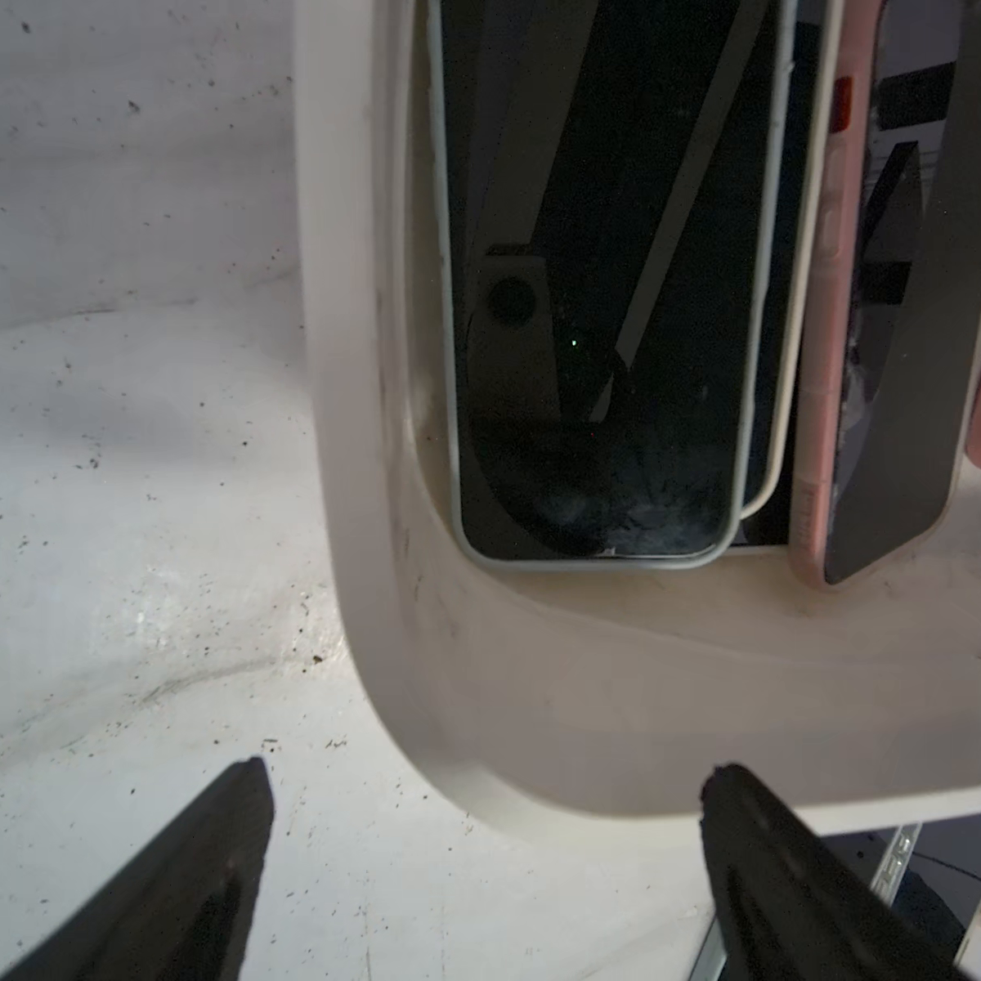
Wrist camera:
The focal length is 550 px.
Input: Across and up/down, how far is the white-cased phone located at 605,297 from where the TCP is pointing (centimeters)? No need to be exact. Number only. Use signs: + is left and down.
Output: [-3, -7]
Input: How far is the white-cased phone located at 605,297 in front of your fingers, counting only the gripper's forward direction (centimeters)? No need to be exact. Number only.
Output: 7
